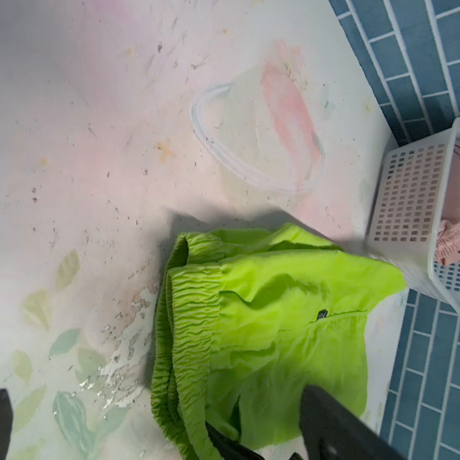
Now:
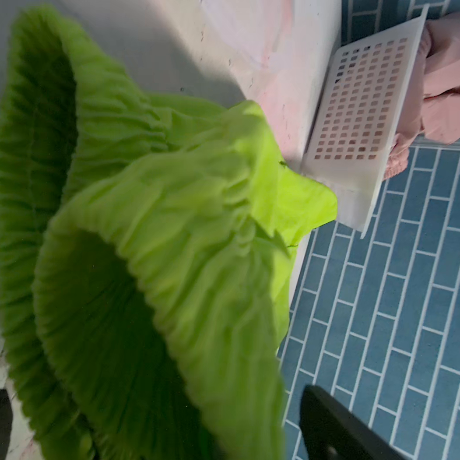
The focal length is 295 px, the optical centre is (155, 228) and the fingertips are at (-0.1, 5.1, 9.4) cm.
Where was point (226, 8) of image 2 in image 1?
[261, 175]
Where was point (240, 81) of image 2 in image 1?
[279, 204]
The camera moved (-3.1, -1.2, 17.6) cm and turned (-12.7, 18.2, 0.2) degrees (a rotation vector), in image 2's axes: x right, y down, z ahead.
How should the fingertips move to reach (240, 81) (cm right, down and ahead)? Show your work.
Match in image 1: (279, 204)
Lens distortion: small
With the camera's turn undone = (279, 204) rotated by (12.7, -18.2, -0.2) degrees = (181, 140)
Disparity in x = 181 - 240 = -59 px
Pixels from centre = 181 - 155 = 26 px
Depth = (focal length · move right - pixels from centre · move ahead) / disparity = (295 · (-3.1) - 26 · 17.6) / (-59) = (-914.5 - 457.6) / (-59) = -1372.1 / (-59) = 23.3 cm
Right of the camera ≈ 6.7 cm
Down from the camera ≈ -10.9 cm
From the fingertips = (right, down, depth) - fingertips = (6.7, -10.9, 23.3) - (-0.1, 5.1, 9.4) = (6.8, -16.0, 13.9) cm
If I closed now, would that point be between the fingertips? no
